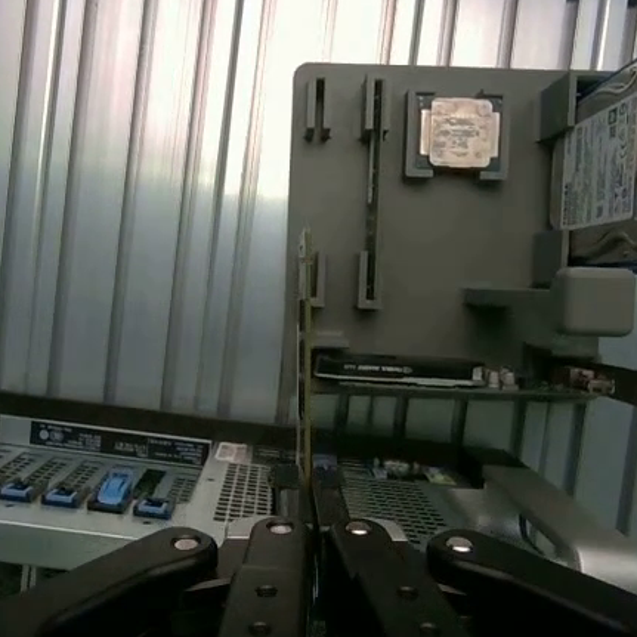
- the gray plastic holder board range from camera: 37.6cm.
